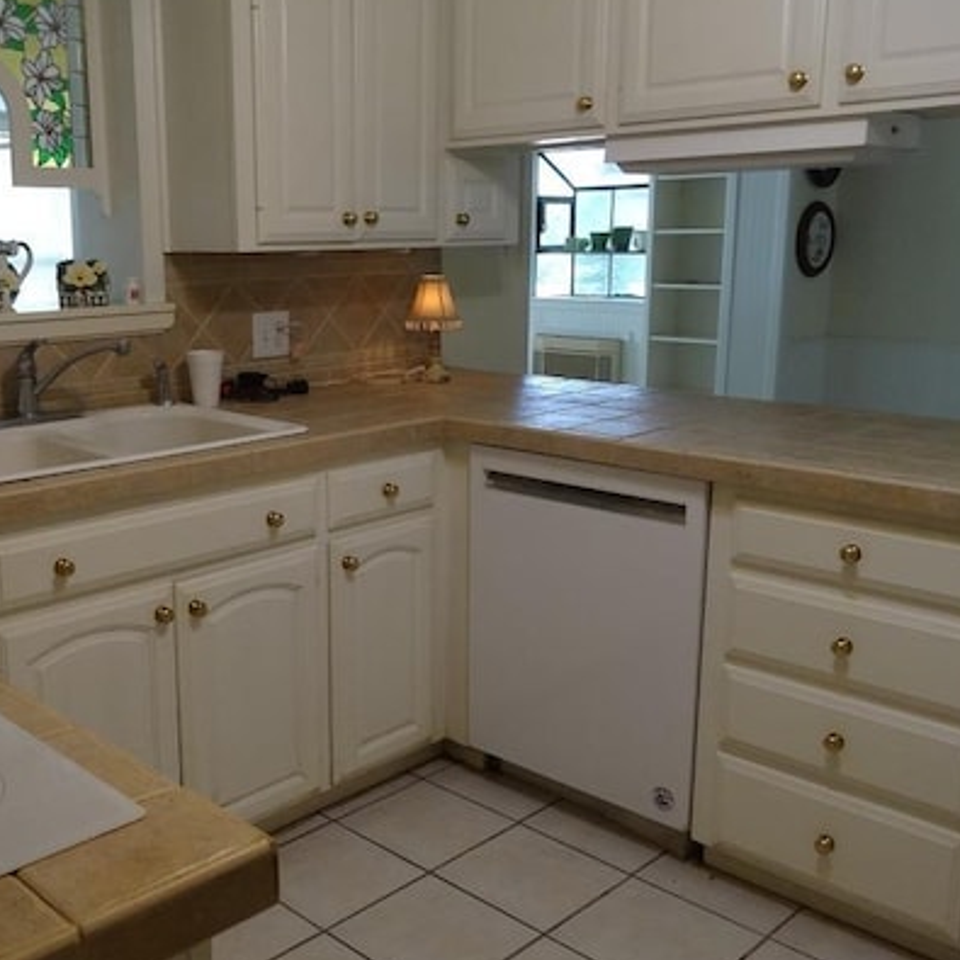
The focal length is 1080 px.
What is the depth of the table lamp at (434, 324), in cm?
287.5
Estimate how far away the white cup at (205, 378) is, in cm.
258.8
